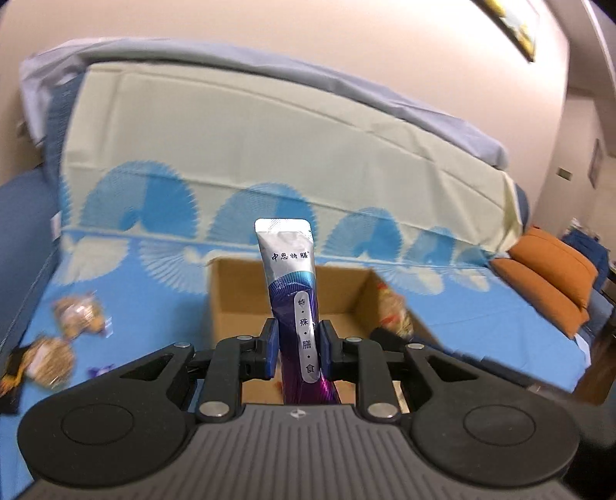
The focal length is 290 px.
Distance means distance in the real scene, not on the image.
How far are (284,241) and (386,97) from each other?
2.495 ft

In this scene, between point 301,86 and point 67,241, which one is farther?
point 301,86

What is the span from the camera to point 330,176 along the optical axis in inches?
26.86

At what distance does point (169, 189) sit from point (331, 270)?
0.371 meters

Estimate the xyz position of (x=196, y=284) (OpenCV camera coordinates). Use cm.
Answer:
(-20.0, 5.2, 52.8)

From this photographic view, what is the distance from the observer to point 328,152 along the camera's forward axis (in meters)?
0.661

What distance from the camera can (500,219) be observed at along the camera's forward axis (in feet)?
3.432

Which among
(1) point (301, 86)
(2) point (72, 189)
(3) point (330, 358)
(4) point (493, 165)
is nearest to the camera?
(3) point (330, 358)

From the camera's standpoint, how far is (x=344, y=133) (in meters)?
0.661

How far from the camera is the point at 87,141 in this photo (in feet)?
1.406

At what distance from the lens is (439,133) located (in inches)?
31.79

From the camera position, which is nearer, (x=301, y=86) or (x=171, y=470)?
(x=171, y=470)

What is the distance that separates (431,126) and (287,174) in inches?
20.75

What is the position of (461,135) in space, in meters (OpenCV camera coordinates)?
(0.591, -0.448, 0.864)

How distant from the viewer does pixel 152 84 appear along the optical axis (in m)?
0.457

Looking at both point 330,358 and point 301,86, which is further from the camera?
point 301,86

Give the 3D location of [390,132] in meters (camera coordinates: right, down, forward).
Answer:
(0.249, -0.348, 0.713)

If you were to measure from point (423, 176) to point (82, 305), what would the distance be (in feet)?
2.948

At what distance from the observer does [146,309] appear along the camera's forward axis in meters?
0.428

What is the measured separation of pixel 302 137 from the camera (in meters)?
0.625

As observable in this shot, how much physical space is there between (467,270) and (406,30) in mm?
914

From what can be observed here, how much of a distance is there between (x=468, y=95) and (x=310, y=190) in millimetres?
839

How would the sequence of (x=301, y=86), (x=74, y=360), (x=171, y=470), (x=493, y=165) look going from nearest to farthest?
(x=171, y=470) → (x=74, y=360) → (x=301, y=86) → (x=493, y=165)
